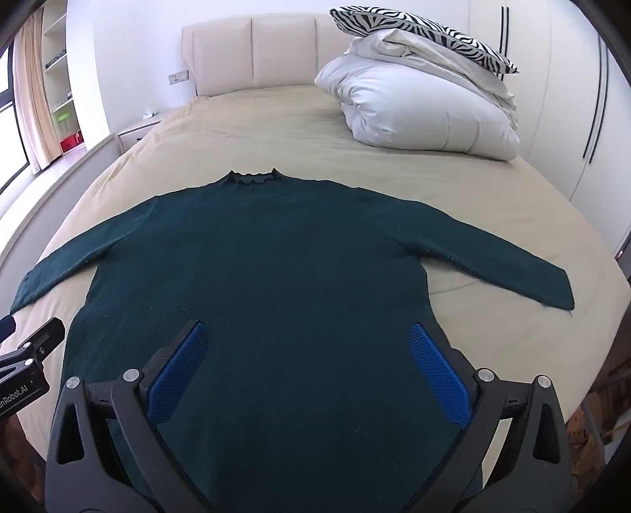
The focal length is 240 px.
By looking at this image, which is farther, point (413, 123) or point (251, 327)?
point (413, 123)

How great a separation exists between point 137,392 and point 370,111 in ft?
2.17

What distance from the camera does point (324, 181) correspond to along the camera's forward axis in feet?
1.41

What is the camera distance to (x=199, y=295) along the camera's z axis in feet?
0.83

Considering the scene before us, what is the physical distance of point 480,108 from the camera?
0.45 metres

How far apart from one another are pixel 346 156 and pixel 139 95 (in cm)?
186.9

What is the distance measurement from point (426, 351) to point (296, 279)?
193mm

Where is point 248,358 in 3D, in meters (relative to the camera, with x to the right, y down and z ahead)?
(-0.056, 0.096, 0.205)

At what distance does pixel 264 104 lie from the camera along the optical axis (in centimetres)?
95.5

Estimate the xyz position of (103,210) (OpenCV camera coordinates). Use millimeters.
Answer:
(-446, -95, 382)

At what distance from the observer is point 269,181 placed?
0.42m

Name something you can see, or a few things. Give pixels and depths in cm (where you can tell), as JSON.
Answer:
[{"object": "folded white duvet", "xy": [426, 107], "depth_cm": 46.0}, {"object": "zebra-print pillow", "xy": [426, 27]}]

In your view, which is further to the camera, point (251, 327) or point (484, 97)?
point (484, 97)

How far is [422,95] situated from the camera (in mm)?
454

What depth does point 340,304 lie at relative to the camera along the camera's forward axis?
25.2 cm

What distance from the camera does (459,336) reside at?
229 millimetres

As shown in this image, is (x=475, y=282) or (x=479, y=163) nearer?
(x=475, y=282)

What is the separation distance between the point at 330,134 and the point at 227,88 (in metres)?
1.17
